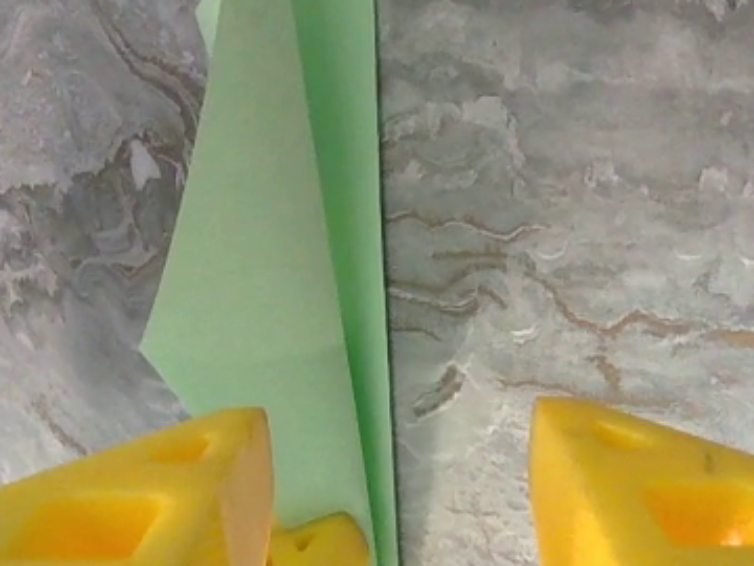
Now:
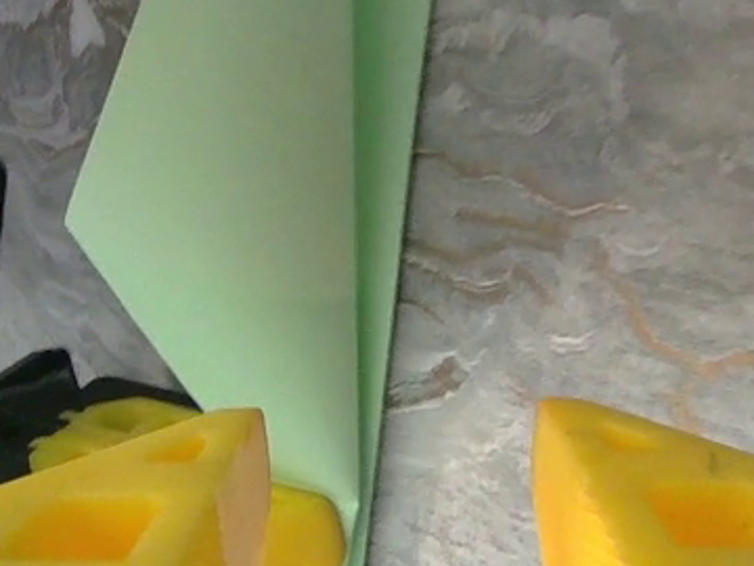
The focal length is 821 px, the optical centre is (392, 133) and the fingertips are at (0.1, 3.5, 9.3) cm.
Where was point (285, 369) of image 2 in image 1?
[308, 409]
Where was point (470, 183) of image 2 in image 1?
[437, 231]
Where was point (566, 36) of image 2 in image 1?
[475, 113]
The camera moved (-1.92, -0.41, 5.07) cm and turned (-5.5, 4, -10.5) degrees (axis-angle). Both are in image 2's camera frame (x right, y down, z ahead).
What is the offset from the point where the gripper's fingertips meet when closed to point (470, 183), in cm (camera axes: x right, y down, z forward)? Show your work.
Same point in image 1: (437, 231)
Lens distortion: small
With the camera's turn undone = (437, 231) rotated by (5.5, -4, 10.5) degrees = (369, 153)
Disparity in x = 369 - 470 = -101 px
Pixels from centre = 369 - 392 = -23 px
Depth = (focal length * move right - pixels from centre * move ahead) / disparity = (821 * (-1.92) - (-23) * 5.07) / (-101) = (-1576.32 - (-116.61)) / (-101) = -1459.71 / (-101) = 14.5 cm
Right of the camera = (x - centre x) * depth / focal length = (470 - 392) * 14.5 / 821 = 1.4 cm
Down from the camera = (y - centre y) * depth / focal length = (183 - 133) * 14.5 / 821 = 0.9 cm
Offset = (right, down, depth) - fingertips = (1.4, 0.9, 14.5) - (0.1, 3.5, 9.3) = (1.3, -2.6, 5.2) cm
Between the fingers? no
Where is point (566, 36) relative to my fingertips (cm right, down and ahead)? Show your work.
Same point in image 1: (475, 113)
Lens distortion: small
With the camera's turn undone = (475, 113) rotated by (5.5, -4, 10.5) degrees = (427, 45)
Disparity in x = 427 - 566 = -139 px
Pixels from centre = 427 - 392 = 35 px
Depth = (focal length * move right - pixels from centre * move ahead) / disparity = (821 * (-1.92) - 35 * 5.07) / (-139) = (-1576.32 - 177.45) / (-139) = -1753.77 / (-139) = 12.6 cm
Right of the camera = (x - centre x) * depth / focal length = (566 - 392) * 12.6 / 821 = 2.7 cm
Down from the camera = (y - centre y) * depth / focal length = (36 - 133) * 12.6 / 821 = -1.5 cm
Offset = (right, down, depth) - fingertips = (2.7, -1.5, 12.6) - (0.1, 3.5, 9.3) = (2.6, -5.0, 3.3) cm
Between the fingers? no
